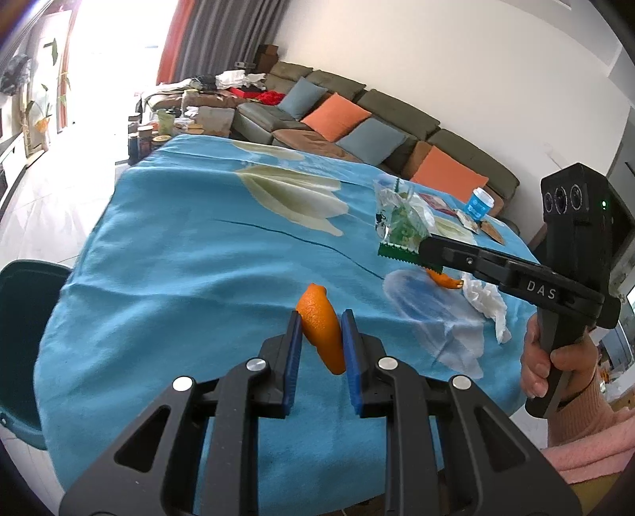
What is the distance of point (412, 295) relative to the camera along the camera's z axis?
216mm

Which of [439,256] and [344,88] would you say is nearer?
[439,256]

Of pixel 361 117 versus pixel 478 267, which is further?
pixel 361 117

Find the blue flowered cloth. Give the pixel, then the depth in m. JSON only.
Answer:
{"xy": [179, 258], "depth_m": 0.147}

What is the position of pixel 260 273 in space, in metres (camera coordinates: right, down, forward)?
(-0.041, 0.012, 0.164)

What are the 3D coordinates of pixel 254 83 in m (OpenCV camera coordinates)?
(-0.700, -1.812, 2.032)

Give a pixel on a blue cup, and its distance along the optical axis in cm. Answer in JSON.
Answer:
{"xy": [480, 203], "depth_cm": 44.7}

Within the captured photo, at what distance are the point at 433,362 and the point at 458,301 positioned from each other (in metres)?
0.10

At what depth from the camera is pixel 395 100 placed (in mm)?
1465

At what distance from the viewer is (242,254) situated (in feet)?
0.56

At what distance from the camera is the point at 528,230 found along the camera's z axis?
1117 millimetres

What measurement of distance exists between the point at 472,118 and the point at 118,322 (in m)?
1.83

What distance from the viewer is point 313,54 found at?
1.92m

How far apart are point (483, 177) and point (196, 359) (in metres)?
1.41

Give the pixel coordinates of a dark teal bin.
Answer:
(24, 337)

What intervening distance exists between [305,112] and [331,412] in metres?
2.05

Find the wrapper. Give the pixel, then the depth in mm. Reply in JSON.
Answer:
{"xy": [400, 226], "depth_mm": 191}

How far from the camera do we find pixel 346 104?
1513 mm

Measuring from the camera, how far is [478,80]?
105.7cm

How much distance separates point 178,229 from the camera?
16.4 centimetres

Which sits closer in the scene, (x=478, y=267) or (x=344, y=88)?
(x=478, y=267)
